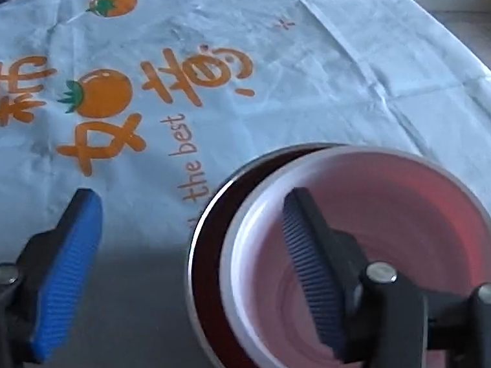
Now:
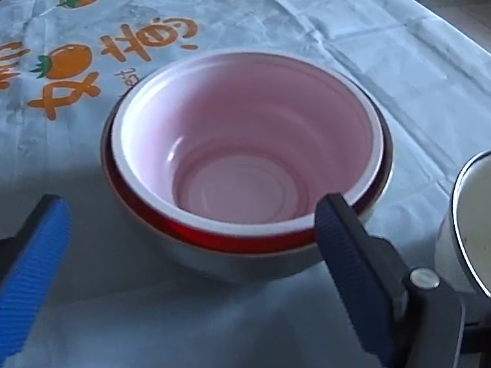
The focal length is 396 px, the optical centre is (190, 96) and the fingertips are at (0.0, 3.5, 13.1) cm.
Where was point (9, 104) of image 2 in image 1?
[34, 145]
